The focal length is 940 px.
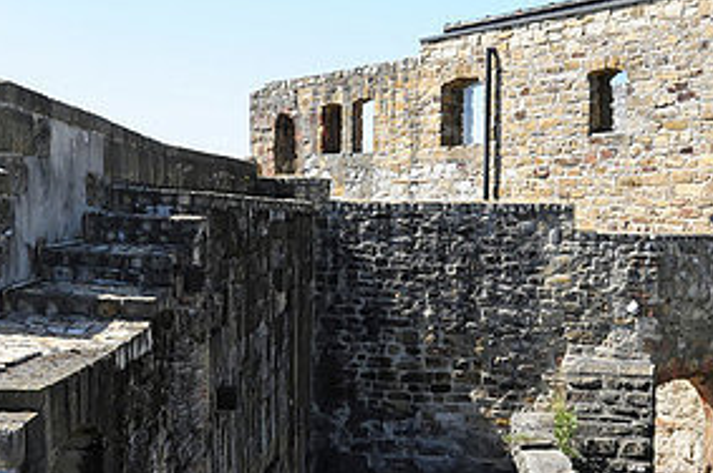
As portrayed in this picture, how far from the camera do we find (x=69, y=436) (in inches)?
163

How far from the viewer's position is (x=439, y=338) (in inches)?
469

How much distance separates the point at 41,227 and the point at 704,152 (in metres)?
10.6

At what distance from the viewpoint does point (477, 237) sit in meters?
11.8

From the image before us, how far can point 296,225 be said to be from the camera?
1086cm

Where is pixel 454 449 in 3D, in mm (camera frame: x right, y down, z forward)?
(1226, 2677, 11868)

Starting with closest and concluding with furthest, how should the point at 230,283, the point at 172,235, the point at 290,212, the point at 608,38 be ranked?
1. the point at 172,235
2. the point at 230,283
3. the point at 290,212
4. the point at 608,38

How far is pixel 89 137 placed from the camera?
6.86m

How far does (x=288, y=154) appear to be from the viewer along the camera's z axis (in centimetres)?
2126

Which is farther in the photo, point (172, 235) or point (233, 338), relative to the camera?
point (233, 338)

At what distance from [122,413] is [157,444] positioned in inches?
32.9

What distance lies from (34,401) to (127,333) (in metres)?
1.33

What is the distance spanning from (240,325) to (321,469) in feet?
15.5

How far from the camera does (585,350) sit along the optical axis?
11.6 metres

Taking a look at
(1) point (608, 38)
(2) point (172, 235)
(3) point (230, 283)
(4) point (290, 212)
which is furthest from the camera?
(1) point (608, 38)

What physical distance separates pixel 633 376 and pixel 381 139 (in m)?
8.71

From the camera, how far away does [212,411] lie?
23.4 feet

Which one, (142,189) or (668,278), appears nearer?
(142,189)

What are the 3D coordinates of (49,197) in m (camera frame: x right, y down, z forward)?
(-2.00, -0.25, 6.06)

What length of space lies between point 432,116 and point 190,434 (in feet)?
40.1

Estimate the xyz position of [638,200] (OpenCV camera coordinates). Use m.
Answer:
(4.30, -0.55, 14.63)

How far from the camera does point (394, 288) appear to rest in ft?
39.2
